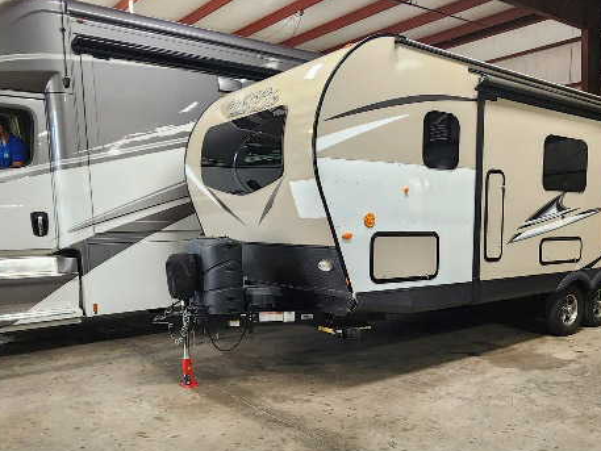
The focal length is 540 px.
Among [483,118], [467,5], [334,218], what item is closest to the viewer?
[334,218]

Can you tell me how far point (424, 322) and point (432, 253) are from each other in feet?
8.46

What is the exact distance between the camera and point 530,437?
3123 millimetres

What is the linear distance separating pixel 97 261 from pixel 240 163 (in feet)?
5.76

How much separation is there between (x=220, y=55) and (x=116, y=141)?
145 centimetres

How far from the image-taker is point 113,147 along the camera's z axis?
5.68 m

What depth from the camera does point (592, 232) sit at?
5.84 meters

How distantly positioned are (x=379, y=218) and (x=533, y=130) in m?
2.15

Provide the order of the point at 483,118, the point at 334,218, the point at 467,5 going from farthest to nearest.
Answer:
the point at 467,5
the point at 483,118
the point at 334,218

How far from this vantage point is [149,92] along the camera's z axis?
230 inches

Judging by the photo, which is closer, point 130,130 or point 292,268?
point 292,268

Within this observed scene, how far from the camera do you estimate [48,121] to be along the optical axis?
5.38 meters

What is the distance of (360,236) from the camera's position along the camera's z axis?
13.1ft

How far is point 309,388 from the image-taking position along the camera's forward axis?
4223mm

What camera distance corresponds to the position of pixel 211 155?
5.35m

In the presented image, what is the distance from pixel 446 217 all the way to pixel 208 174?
2.31 metres

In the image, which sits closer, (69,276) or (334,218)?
(334,218)

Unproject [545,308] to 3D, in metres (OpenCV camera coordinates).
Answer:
(2.77, 0.94, 5.71)

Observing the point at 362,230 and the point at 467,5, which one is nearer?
the point at 362,230

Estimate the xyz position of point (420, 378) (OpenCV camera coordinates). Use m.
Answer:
(1.05, 1.33, 4.41)

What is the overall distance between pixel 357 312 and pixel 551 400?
1.61m

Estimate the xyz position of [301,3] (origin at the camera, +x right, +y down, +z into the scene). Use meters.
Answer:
(0.13, -4.81, 12.62)

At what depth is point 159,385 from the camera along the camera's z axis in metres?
4.38
